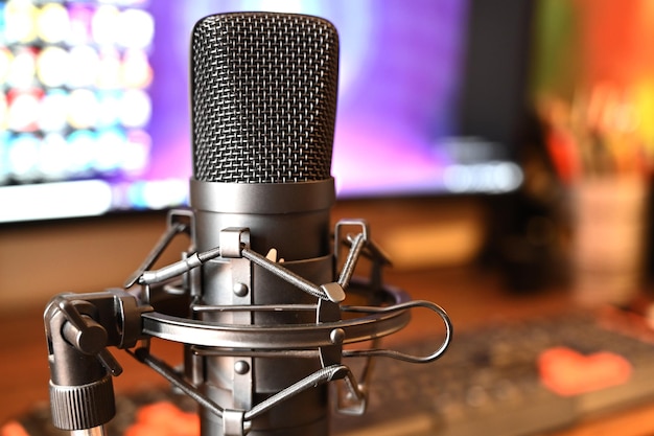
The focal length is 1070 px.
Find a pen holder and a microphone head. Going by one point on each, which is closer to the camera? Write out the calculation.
Pen holder: pixel (608, 239), depth ≈ 79.8 cm
Microphone head: pixel (262, 98), depth ≈ 38.1 cm
Comparison: 38.1 < 79.8
Answer: microphone head
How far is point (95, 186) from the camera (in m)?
0.664
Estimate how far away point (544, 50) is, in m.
0.924
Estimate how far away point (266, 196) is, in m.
0.380
